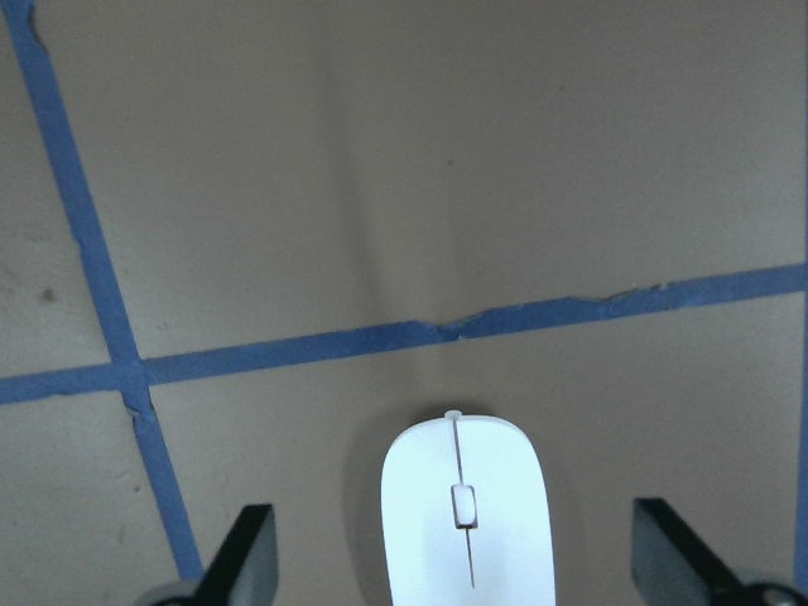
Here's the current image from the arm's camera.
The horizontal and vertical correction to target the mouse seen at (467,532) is 0.9cm right and 2.3cm down.
